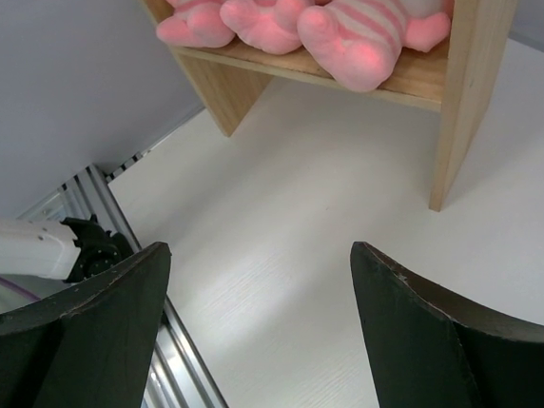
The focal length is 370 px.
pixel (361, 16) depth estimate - 13.0 inches
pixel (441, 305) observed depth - 3.4 inches
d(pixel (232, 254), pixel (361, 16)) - 14.8 inches
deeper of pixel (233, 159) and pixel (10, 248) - pixel (233, 159)
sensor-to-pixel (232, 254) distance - 22.7 inches
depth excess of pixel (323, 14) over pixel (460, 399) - 10.1 inches
